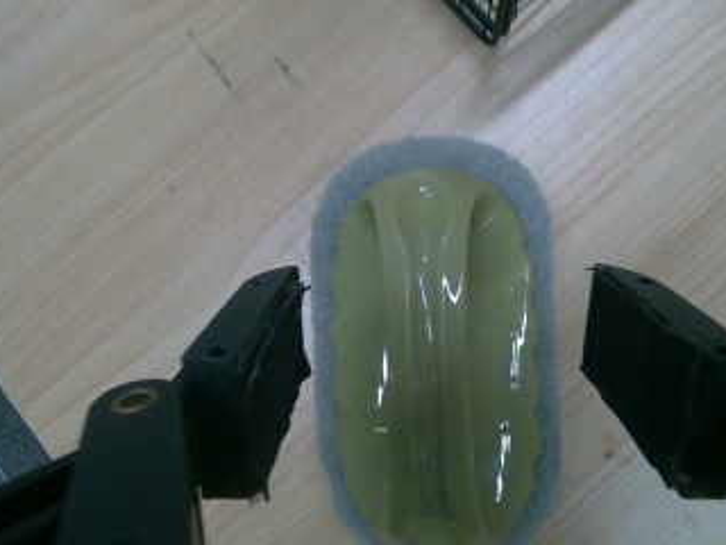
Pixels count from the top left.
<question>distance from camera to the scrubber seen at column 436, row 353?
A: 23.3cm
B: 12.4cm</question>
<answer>B</answer>
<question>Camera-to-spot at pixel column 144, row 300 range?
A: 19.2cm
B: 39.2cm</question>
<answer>A</answer>
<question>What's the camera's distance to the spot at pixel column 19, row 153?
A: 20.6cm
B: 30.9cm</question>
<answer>A</answer>
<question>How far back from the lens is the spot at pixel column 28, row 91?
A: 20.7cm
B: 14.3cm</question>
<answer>A</answer>
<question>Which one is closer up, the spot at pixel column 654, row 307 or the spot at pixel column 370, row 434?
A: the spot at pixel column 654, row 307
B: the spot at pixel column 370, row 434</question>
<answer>A</answer>
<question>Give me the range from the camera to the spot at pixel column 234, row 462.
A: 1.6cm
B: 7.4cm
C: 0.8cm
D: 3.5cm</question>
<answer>B</answer>
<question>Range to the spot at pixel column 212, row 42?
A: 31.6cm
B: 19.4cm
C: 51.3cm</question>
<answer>B</answer>
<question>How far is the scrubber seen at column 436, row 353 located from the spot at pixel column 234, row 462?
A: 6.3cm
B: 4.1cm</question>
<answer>A</answer>
